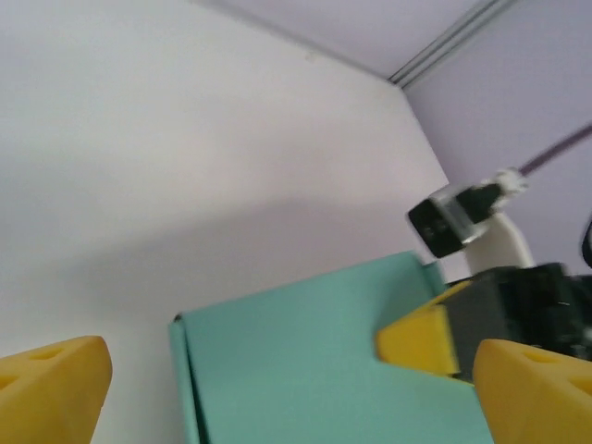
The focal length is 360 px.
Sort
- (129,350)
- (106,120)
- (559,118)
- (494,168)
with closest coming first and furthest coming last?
1. (129,350)
2. (106,120)
3. (559,118)
4. (494,168)

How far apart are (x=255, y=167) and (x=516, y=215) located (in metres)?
0.539

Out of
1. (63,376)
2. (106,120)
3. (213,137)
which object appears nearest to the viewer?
(63,376)

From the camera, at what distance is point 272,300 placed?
182mm

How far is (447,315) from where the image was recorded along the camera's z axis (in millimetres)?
178

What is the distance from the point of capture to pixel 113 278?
9.27 inches

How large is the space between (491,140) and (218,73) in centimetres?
54.6

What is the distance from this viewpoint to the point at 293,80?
0.522 metres

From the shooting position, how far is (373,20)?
637 mm

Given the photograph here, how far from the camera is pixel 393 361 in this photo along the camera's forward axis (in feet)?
0.607

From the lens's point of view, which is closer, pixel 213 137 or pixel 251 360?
pixel 251 360

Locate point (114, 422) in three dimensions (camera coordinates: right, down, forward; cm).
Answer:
(-10.0, 11.1, 20.0)

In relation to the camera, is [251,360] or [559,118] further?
[559,118]

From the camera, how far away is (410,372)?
0.189 m

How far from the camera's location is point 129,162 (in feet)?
0.930

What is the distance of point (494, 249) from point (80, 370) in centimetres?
23.2

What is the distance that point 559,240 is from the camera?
624mm

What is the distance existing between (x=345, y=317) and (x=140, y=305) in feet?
0.451

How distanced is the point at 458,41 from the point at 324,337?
0.753m

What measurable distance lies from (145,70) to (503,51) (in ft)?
2.146

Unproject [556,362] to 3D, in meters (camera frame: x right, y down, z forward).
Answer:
(0.057, 0.030, 0.077)

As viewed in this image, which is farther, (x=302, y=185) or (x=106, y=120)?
(x=302, y=185)

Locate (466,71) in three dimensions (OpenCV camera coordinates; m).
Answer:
(0.349, -0.301, 0.722)
